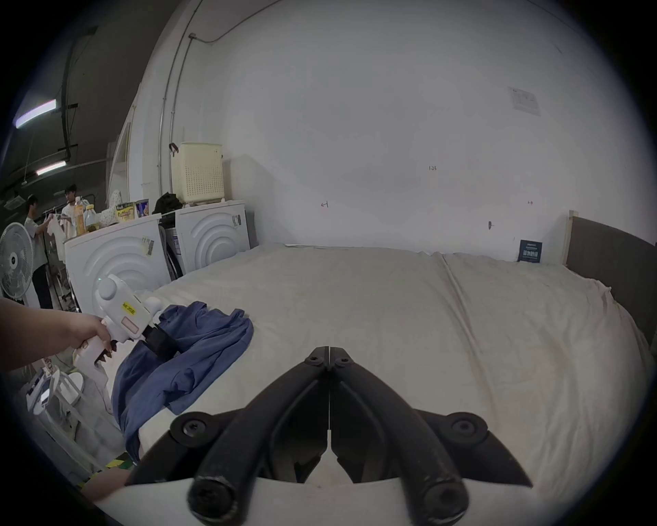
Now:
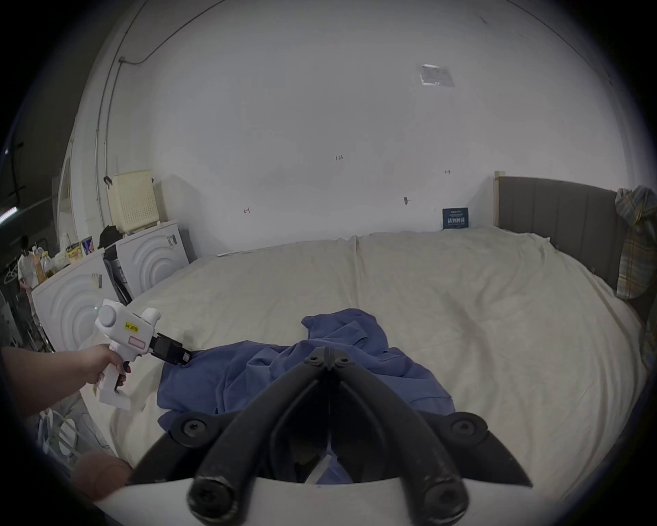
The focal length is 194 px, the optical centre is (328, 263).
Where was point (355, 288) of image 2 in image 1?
[462, 311]
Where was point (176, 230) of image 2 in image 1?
[243, 211]
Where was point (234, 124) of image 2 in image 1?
[321, 113]
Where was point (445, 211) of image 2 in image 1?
[522, 242]
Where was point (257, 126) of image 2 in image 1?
[347, 119]
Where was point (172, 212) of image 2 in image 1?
[239, 192]
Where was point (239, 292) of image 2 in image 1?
[327, 293]
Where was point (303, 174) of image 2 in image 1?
[392, 178]
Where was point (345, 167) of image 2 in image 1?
[436, 179]
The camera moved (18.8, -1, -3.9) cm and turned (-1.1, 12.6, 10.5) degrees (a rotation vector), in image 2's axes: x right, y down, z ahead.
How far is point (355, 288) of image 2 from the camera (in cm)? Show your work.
In image 1: (462, 311)
Lens distortion: too large to triangulate
Depth ≈ 51.7 cm
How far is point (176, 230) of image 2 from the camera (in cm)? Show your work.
In image 1: (243, 211)
Lens distortion: too large to triangulate
Depth ≈ 115.9 cm
